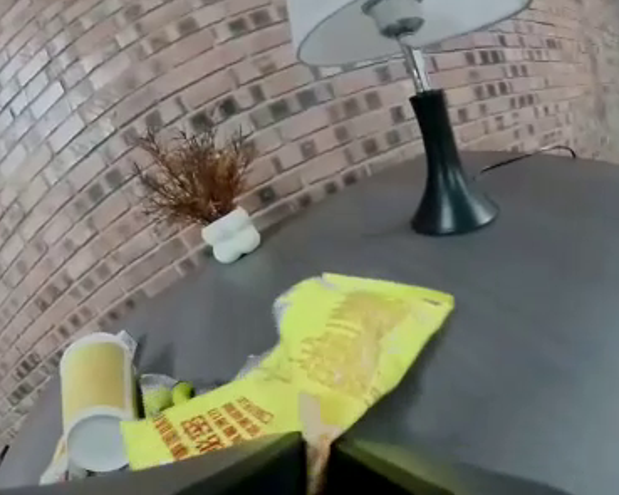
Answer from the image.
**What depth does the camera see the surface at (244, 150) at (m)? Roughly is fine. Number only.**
0.65

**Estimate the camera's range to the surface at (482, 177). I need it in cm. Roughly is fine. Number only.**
36

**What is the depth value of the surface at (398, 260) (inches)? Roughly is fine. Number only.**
10

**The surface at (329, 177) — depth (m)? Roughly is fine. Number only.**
0.72

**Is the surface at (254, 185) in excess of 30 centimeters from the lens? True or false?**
True

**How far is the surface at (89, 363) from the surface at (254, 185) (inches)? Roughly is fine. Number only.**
23

